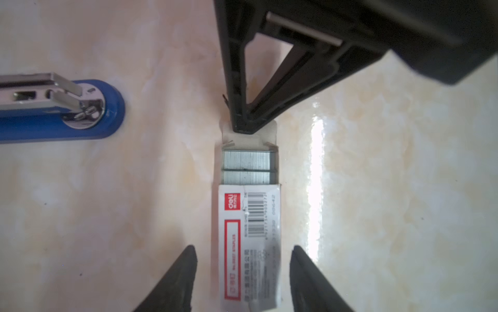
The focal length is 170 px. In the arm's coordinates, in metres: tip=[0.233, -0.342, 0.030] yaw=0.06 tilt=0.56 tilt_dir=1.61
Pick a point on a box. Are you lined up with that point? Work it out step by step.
Box: at (250, 243)
Going straight down, the gripper lands at: (241, 245)
Gap right in the image ≈ 0.006 m
Gap up in the image ≈ 0.002 m
Image right, in the arm's axes = (cos(yaw), sin(yaw)) = (cos(0.06), sin(0.06)) = (0.998, 0.060)
Image up, in the arm's axes = (-sin(yaw), cos(yaw)) = (-0.060, 0.998)
Move = gap right * image right + gap up * image up = 0.006 * (0.998, 0.060) + 0.002 * (-0.060, 0.998) = (0.006, 0.002) m
New position = tip + move = (0.233, -0.342) + (0.006, 0.002) = (0.239, -0.340) m
Distance to move = sqrt(0.006^2 + 0.002^2) = 0.006 m
Lined up (within 0.02 m)? 0.006 < 0.02, so yes
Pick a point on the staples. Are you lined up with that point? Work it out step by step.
Staples: at (246, 167)
Going straight down, the gripper lands at: (241, 245)
Gap right in the image ≈ 0.004 m
Gap up in the image ≈ 0.046 m
Image right, in the arm's axes = (cos(yaw), sin(yaw)) = (cos(0.06), sin(0.06)) = (0.998, 0.060)
Image up, in the arm's axes = (-sin(yaw), cos(yaw)) = (-0.060, 0.998)
Move = gap right * image right + gap up * image up = 0.004 * (0.998, 0.060) + 0.046 * (-0.060, 0.998) = (0.001, 0.046) m
New position = tip + move = (0.233, -0.342) + (0.001, 0.046) = (0.234, -0.296) m
Distance to move = sqrt(0.001^2 + 0.046^2) = 0.046 m
Lined up (within 0.02 m)? 0.046 >= 0.02, so no
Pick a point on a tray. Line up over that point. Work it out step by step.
Tray: at (249, 142)
Going straight down, the gripper lands at: (241, 245)
Gap right in the image ≈ 0.007 m
Gap up in the image ≈ 0.063 m
Image right, in the arm's axes = (cos(yaw), sin(yaw)) = (cos(0.06), sin(0.06)) = (0.998, 0.060)
Image up, in the arm's axes = (-sin(yaw), cos(yaw)) = (-0.060, 0.998)
Move = gap right * image right + gap up * image up = 0.007 * (0.998, 0.060) + 0.063 * (-0.060, 0.998) = (0.003, 0.063) m
New position = tip + move = (0.233, -0.342) + (0.003, 0.063) = (0.236, -0.279) m
Distance to move = sqrt(0.003^2 + 0.063^2) = 0.063 m
Lined up already (within 0.02 m)? 0.063 >= 0.02, so no
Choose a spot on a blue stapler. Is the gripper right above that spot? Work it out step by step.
Blue stapler: at (53, 108)
Going straight down, the gripper lands at: (241, 245)
Gap right in the image ≈ -0.107 m
Gap up in the image ≈ 0.078 m
Image right, in the arm's axes = (cos(yaw), sin(yaw)) = (cos(0.06), sin(0.06)) = (0.998, 0.060)
Image up, in the arm's axes = (-sin(yaw), cos(yaw)) = (-0.060, 0.998)
Move = gap right * image right + gap up * image up = -0.107 * (0.998, 0.060) + 0.078 * (-0.060, 0.998) = (-0.111, 0.071) m
New position = tip + move = (0.233, -0.342) + (-0.111, 0.071) = (0.122, -0.271) m
Distance to move = sqrt((-0.111)^2 + 0.071^2) = 0.132 m
Lined up (within 0.02 m)? 0.132 >= 0.02, so no
